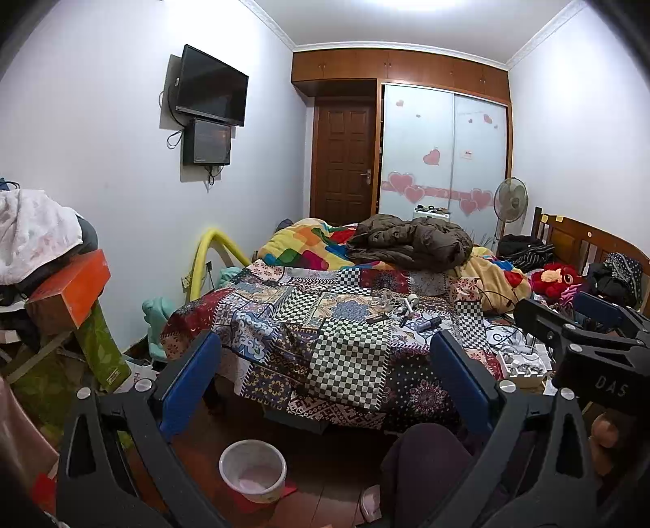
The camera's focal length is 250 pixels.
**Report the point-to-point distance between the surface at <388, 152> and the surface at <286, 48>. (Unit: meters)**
1.68 m

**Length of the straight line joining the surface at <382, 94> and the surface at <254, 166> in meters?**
1.55 m

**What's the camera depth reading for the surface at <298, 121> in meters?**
2.76 m

